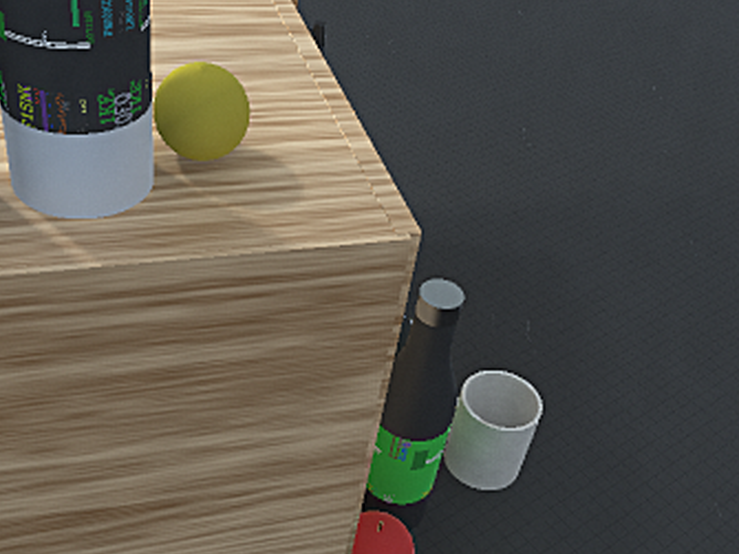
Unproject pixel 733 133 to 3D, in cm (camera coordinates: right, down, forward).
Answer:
(51.5, -20.2, 135.5)

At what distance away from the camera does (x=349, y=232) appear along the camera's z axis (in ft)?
1.32

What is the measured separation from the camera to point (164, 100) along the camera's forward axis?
0.40 m

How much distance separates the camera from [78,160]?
36.5 cm

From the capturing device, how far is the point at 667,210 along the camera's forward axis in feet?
3.85

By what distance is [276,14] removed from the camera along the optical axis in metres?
0.56

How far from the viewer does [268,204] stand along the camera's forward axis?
409 millimetres

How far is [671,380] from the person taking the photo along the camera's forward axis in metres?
0.94

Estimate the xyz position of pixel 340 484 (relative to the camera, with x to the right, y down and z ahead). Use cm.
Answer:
(-1.6, 11.3, 50.5)

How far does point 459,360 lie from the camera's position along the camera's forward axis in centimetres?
91.5

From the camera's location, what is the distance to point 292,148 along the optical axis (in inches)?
17.55
